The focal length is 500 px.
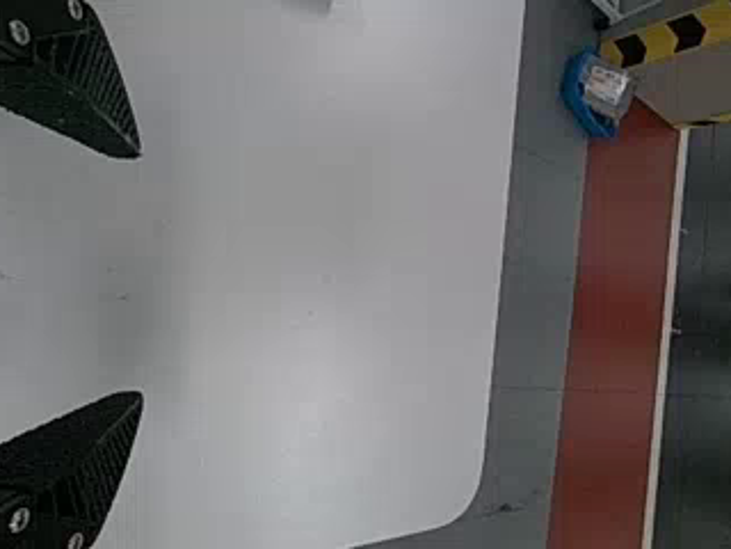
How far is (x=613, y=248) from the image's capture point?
2.177 meters

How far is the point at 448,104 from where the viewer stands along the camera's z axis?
347 mm

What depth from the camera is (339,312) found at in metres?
0.292

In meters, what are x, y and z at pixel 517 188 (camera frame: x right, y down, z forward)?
(0.521, -0.296, 1.743)

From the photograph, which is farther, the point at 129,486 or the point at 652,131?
the point at 652,131

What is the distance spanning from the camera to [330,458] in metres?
0.291

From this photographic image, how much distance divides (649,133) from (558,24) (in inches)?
32.50

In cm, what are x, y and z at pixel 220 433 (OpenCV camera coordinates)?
(-7.4, 8.1, 24.8)

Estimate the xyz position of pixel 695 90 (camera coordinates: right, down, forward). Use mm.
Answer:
(1388, -777, 2165)

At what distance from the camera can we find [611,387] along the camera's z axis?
7.153ft

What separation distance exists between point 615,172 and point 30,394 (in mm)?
2370

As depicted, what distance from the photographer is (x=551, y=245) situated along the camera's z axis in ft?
6.161

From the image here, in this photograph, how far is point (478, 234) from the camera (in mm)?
368

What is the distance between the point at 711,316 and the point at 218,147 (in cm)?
331.9

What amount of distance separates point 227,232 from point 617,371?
2329 millimetres

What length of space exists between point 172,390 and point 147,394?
0.039 feet

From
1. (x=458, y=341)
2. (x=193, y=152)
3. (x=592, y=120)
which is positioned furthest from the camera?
(x=592, y=120)

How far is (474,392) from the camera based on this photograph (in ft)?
1.210

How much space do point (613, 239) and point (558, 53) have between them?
0.804 m

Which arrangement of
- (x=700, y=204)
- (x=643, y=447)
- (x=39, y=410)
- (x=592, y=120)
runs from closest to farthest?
(x=39, y=410)
(x=592, y=120)
(x=643, y=447)
(x=700, y=204)

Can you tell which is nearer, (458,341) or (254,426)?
(254,426)

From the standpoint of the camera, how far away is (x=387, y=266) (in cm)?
31.6

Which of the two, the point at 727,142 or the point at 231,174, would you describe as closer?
the point at 231,174
